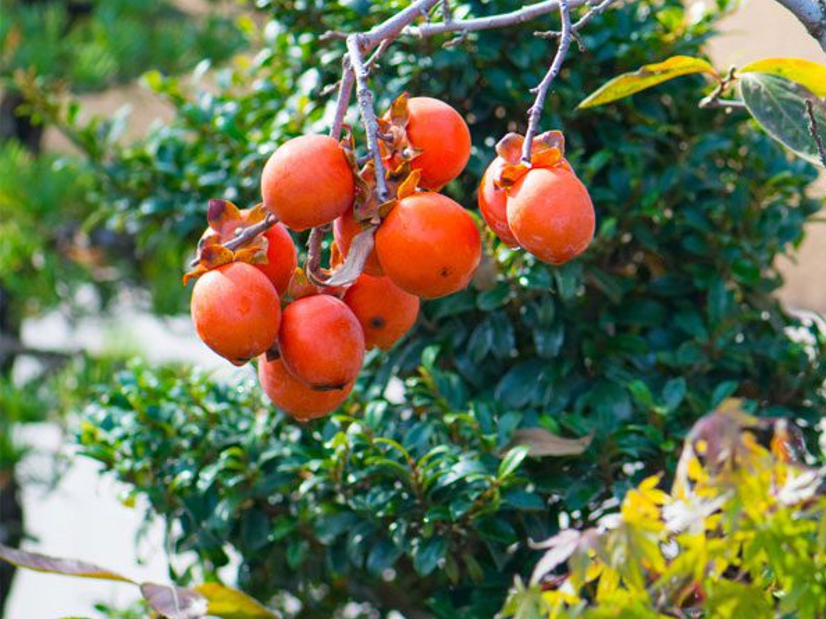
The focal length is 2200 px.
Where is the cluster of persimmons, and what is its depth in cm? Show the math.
Location: (369, 245)
Edges: (199, 331), (561, 148)
Apparent span = √((561 − 199)² + (331 − 148)²) = 406 px
Physical span ≈ 15.8 cm
Distance from the camera = focal length × physical span ÷ apparent span = 2200 × 15.8 ÷ 406 = 85.6 cm
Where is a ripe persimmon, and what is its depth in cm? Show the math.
Location: (428, 245)
Edges: (398, 201), (460, 288)
Apparent span = √((460 − 398)² + (288 − 201)²) = 107 px
Physical span ≈ 4.1 cm
Distance from the camera = focal length × physical span ÷ apparent span = 2200 × 4.1 ÷ 107 = 84.3 cm
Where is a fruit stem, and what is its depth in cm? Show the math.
Location: (367, 113)
Edges: (352, 35), (384, 199)
Apparent span = √((384 − 352)² + (199 − 35)²) = 167 px
Physical span ≈ 6.3 cm
Distance from the camera = focal length × physical span ÷ apparent span = 2200 × 6.3 ÷ 167 = 83.0 cm
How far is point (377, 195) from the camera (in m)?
0.855
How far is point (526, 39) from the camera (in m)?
1.285
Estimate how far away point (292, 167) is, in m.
0.839
